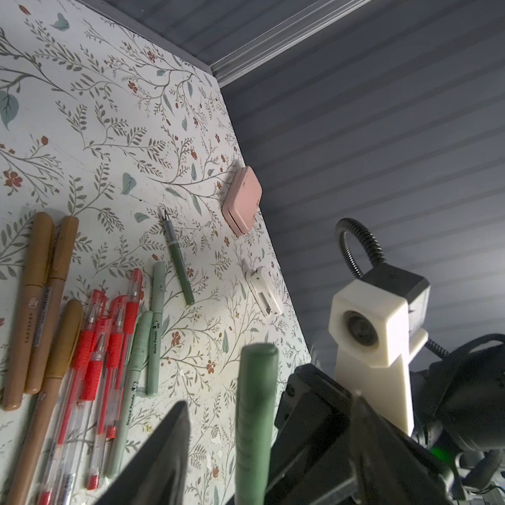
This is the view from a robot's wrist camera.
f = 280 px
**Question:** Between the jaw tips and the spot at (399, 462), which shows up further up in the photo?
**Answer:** The jaw tips.

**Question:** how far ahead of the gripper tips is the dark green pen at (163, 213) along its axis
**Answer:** About 0.298 m.

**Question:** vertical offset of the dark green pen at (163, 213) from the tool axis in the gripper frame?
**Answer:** Down 0.039 m.

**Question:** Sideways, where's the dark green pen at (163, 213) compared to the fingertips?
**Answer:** Left 0.140 m.

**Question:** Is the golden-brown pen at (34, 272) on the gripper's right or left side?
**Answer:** Left.

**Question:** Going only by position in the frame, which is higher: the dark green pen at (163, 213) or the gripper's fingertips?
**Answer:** The dark green pen at (163, 213).

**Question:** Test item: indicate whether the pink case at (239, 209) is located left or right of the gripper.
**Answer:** Left.

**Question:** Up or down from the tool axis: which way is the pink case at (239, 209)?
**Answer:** Down.

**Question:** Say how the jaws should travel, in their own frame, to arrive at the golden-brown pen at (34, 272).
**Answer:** Left 0.178 m; down 0.022 m; forward 0.123 m.

